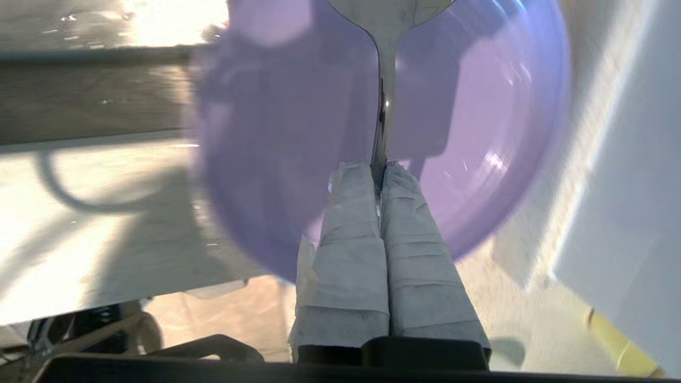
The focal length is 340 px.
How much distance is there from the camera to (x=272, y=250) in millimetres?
183

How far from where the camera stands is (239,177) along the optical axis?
0.171m

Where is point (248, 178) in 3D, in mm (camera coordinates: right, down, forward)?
(-47, -6, 174)

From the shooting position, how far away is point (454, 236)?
0.219 meters

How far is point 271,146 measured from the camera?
175 mm

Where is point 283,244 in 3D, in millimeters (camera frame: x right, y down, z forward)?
(-31, 29, 189)

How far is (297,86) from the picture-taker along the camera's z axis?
16.7cm

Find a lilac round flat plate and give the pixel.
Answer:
(479, 139)

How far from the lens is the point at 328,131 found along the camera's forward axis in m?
0.182

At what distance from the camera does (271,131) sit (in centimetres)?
17.2

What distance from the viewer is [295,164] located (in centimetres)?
18.4
